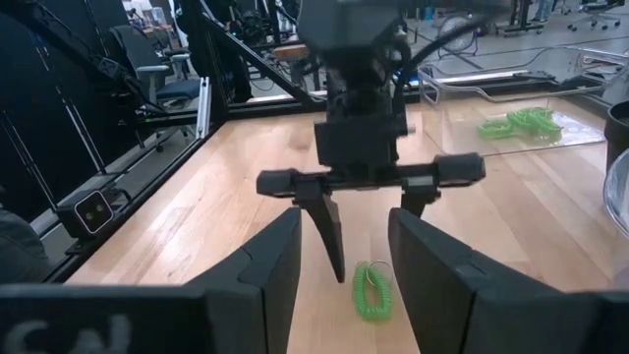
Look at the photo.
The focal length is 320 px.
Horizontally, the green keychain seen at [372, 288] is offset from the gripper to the right.
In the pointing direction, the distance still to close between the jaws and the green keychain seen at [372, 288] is 0.134 m.
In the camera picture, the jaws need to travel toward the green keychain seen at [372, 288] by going down.
